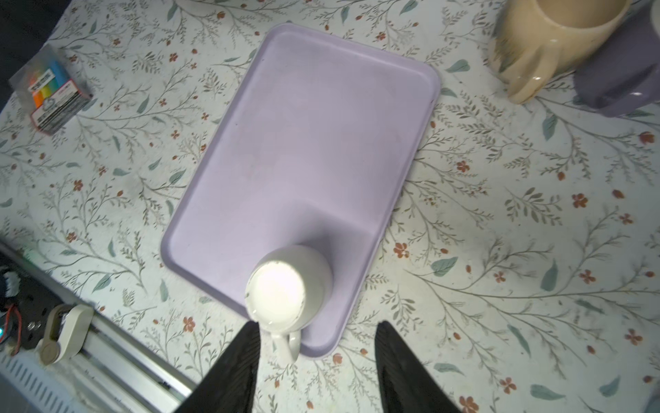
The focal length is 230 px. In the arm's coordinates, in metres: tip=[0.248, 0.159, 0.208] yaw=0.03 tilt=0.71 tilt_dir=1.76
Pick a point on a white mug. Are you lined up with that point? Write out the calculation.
White mug: pixel (289, 283)
Where the gripper would land if lowered straight down: (337, 284)
Offset right in the image ≈ -0.035 m
Offset up in the image ≈ 0.010 m
Image right, in the arm's axes = (cos(yaw), sin(yaw)) = (cos(0.03), sin(0.03)) = (1.000, 0.030)
Image up, in the arm's axes = (-sin(yaw), cos(yaw)) = (-0.030, 1.000)
Move = offset right * image right + offset up * image up = -0.035 * (1.000, 0.030) + 0.010 * (-0.030, 1.000) = (-0.035, 0.009) m
Target = tip + move = (0.248, 0.159) + (-0.035, 0.009) = (0.213, 0.168) m
Distance to move = sqrt((-0.035)^2 + 0.009^2) = 0.036 m
Lined up (within 0.02 m)? 0.036 >= 0.02, so no
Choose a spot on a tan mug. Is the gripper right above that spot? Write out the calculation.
Tan mug: pixel (548, 33)
Where the gripper would land if lowered straight down: (337, 284)
Offset right in the image ≈ 0.214 m
Offset up in the image ≈ 0.225 m
Image right, in the arm's axes = (cos(yaw), sin(yaw)) = (cos(0.03), sin(0.03)) = (1.000, 0.030)
Image up, in the arm's axes = (-sin(yaw), cos(yaw)) = (-0.030, 1.000)
Move = offset right * image right + offset up * image up = 0.214 * (1.000, 0.030) + 0.225 * (-0.030, 1.000) = (0.207, 0.231) m
Target = tip + move = (0.248, 0.159) + (0.207, 0.231) = (0.455, 0.390) m
Distance to move = sqrt(0.207^2 + 0.231^2) = 0.310 m
Lined up (within 0.02 m)? 0.310 >= 0.02, so no
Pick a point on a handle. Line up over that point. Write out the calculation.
Handle: pixel (532, 69)
Where the gripper would land if lowered straight down: (337, 284)
Offset right in the image ≈ 0.205 m
Offset up in the image ≈ 0.200 m
Image right, in the arm's axes = (cos(yaw), sin(yaw)) = (cos(0.03), sin(0.03)) = (1.000, 0.030)
Image up, in the arm's axes = (-sin(yaw), cos(yaw)) = (-0.030, 1.000)
Move = offset right * image right + offset up * image up = 0.205 * (1.000, 0.030) + 0.200 * (-0.030, 1.000) = (0.199, 0.206) m
Target = tip + move = (0.248, 0.159) + (0.199, 0.206) = (0.447, 0.365) m
Distance to move = sqrt(0.199^2 + 0.206^2) = 0.286 m
Already lined up (within 0.02 m)? 0.286 >= 0.02, so no
